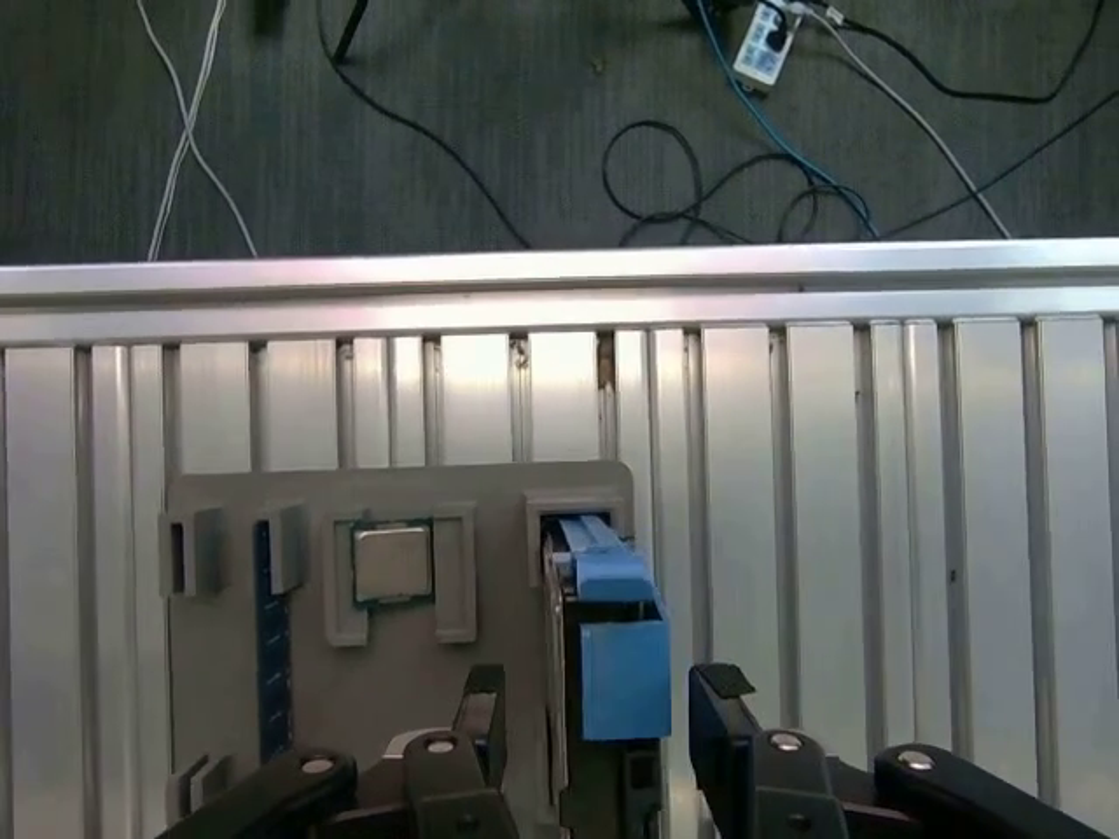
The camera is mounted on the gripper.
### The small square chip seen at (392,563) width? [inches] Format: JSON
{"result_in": 1.3}

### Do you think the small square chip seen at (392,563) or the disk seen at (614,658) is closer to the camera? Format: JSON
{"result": "disk"}

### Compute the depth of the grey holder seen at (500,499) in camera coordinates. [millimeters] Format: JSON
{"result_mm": 308}

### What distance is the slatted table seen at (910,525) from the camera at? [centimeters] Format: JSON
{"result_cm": 32.3}

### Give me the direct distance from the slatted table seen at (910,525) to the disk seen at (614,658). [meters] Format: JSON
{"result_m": 0.225}

